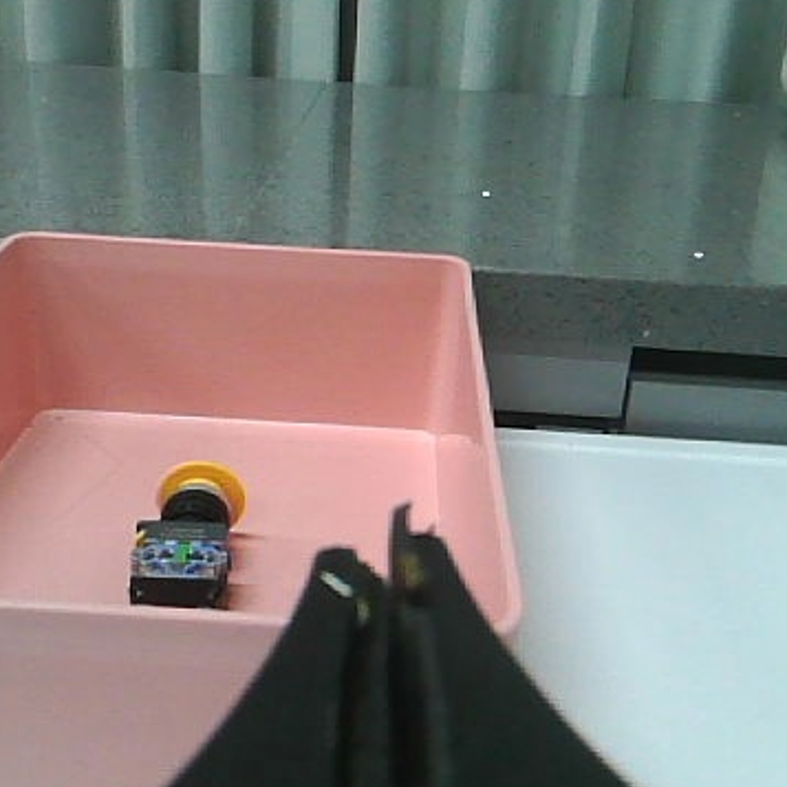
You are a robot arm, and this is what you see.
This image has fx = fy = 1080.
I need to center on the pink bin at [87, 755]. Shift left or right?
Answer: Left.
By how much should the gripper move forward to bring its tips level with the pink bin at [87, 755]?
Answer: About 13.9cm.
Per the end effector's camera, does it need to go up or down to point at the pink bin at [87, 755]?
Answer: Down.
